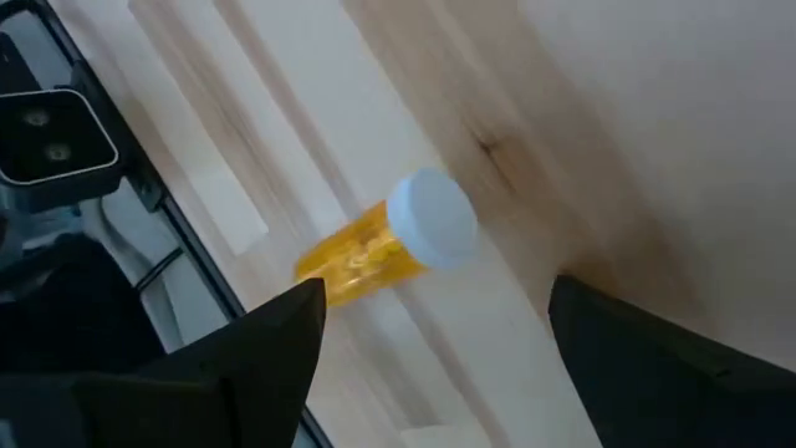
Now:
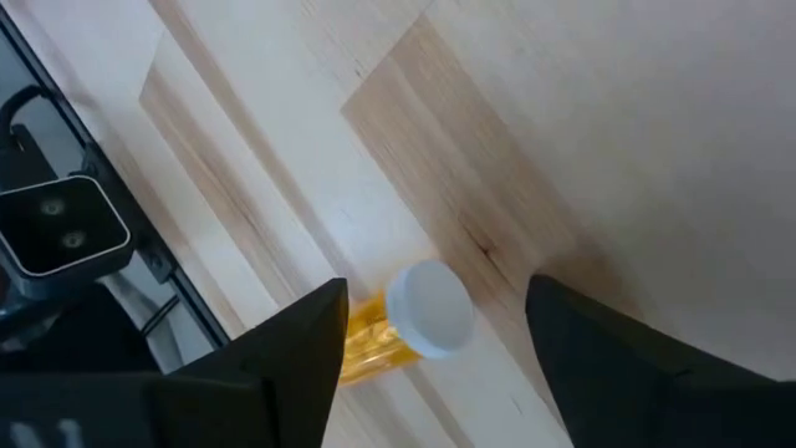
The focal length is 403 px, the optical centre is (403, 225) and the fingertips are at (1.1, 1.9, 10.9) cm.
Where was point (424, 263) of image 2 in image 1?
[426, 171]
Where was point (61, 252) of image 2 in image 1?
[45, 162]
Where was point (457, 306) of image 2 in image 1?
[459, 218]
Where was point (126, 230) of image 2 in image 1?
[114, 150]
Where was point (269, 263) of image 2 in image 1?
[265, 188]
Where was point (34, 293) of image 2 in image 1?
[17, 205]
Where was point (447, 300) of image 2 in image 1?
[449, 212]
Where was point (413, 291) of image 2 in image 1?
[414, 203]
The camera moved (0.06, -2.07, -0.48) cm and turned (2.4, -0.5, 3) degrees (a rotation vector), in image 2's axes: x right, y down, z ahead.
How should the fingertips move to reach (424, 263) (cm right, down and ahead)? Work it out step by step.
Same point in image 1: (426, 171)
Lens distortion: small
Corrected for the turn = (426, 171) rotated by (-2.4, 0.5, -3) degrees = (427, 187)
Shift in y = 187 - 263 = -76 px
Pixels from centre = 187 - 225 = -38 px
Depth = (focal length · move down - pixels from centre · move ahead) / shift = (403 · (-2.07) - (-38) · (-0.48)) / (-76) = (-834.21 - 18.24) / (-76) = -852.45 / (-76) = 11.2 cm
Right of the camera = (x - centre x) · depth / focal length = (424 - 403) · 11.2 / 403 = 0.6 cm
Down from the camera = (y - centre y) · depth / focal length = (263 - 225) · 11.2 / 403 = 1.1 cm
Offset = (right, down, depth) - fingertips = (0.6, 1.1, 11.2) - (1.1, 1.9, 10.9) = (-0.5, -0.8, 0.3) cm
If I closed now, would that point be between the fingertips? maybe
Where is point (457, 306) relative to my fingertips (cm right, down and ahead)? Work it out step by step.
Same point in image 1: (459, 218)
Lens distortion: small
Corrected for the turn = (459, 218) rotated by (-2.4, 0.5, -3) degrees = (463, 232)
Shift in y = 232 - 306 = -74 px
Pixels from centre = 232 - 225 = 7 px
Depth = (focal length · move down - pixels from centre · move ahead) / shift = (403 · (-2.07) - 7 · (-0.48)) / (-74) = (-834.21 - (-3.36)) / (-74) = -830.85 / (-74) = 11.2 cm
Right of the camera = (x - centre x) · depth / focal length = (457 - 403) · 11.2 / 403 = 1.5 cm
Down from the camera = (y - centre y) · depth / focal length = (306 - 225) · 11.2 / 403 = 2.3 cm
Offset = (right, down, depth) - fingertips = (1.5, 2.3, 11.2) - (1.1, 1.9, 10.9) = (0.4, 0.4, 0.3) cm
If I closed now, would that point be between the fingertips? yes
